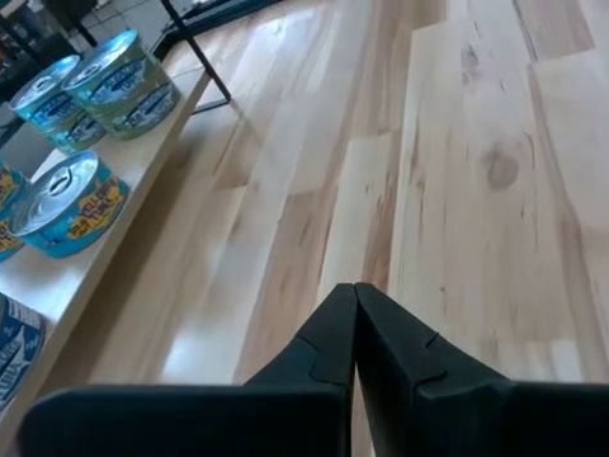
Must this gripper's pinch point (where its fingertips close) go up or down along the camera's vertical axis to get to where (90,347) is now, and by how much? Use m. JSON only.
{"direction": "down", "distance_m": 0.069}

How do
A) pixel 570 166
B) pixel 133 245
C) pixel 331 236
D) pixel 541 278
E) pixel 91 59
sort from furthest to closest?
pixel 91 59, pixel 133 245, pixel 331 236, pixel 570 166, pixel 541 278

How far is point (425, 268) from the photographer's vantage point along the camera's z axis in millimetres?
226

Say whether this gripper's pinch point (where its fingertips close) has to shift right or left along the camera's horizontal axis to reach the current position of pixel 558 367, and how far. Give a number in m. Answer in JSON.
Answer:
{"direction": "right", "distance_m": 0.094}

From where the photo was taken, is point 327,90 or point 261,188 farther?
point 327,90

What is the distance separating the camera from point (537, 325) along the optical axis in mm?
182

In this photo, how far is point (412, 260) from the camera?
9.16 inches

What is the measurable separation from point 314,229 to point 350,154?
72mm

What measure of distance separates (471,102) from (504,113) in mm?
29

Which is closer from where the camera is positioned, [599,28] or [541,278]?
[541,278]

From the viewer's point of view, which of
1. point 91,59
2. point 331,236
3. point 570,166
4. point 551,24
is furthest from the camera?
point 91,59

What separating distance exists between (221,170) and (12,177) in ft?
0.578

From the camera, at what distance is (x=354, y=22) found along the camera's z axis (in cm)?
45.3

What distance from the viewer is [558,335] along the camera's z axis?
176mm

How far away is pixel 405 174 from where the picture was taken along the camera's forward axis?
278 mm

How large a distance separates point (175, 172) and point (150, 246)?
9.5 centimetres

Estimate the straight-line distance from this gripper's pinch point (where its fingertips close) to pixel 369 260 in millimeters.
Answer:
140

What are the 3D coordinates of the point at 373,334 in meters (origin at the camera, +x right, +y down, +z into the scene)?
(0.014, 0.021, 0.080)

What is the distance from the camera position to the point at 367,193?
0.282 metres

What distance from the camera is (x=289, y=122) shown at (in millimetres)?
384

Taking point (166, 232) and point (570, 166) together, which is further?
point (166, 232)

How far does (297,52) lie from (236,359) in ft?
1.180

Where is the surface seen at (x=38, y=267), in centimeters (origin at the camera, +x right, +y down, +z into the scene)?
(-20.7, 3.0, 32.6)

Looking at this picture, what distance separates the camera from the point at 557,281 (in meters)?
0.190

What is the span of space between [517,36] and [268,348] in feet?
0.986

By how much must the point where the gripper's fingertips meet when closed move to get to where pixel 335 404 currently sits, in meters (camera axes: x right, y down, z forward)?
(-0.012, -0.005, -0.074)

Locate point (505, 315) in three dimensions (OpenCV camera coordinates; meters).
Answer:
(0.096, 0.041, 0.192)
